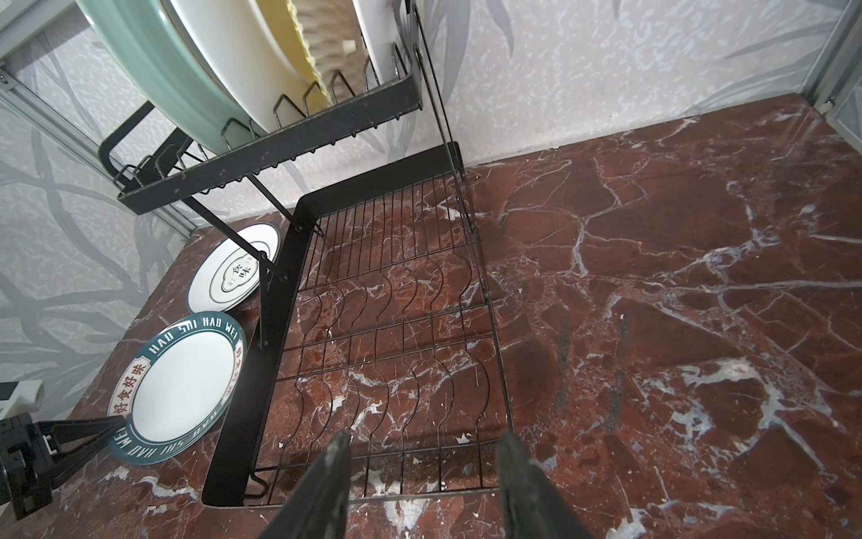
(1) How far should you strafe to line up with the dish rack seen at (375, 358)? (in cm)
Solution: 6.0 cm to the left
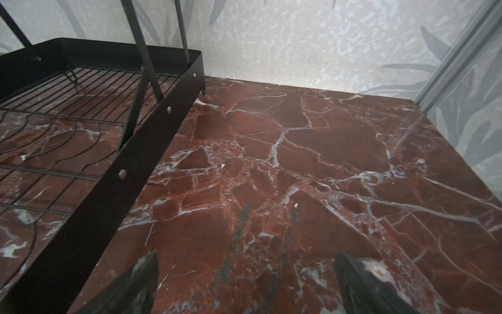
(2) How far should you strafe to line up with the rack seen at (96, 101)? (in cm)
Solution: 27.5 cm to the left
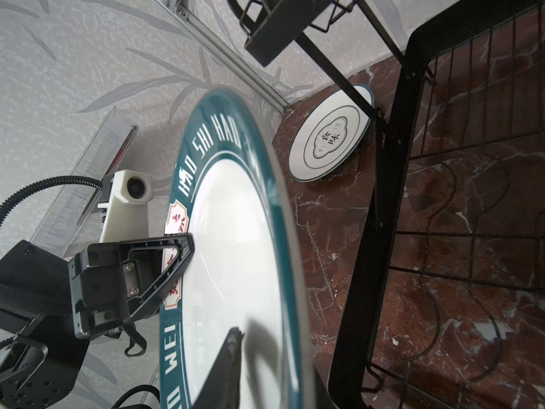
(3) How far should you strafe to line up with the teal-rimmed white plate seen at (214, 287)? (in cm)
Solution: 3.1 cm to the left
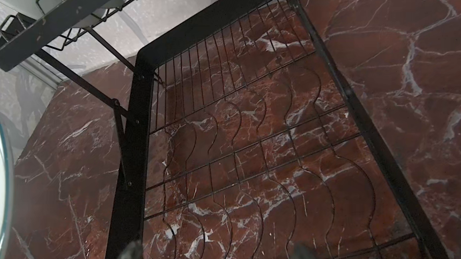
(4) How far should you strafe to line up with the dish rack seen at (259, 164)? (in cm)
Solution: 5.4 cm to the right
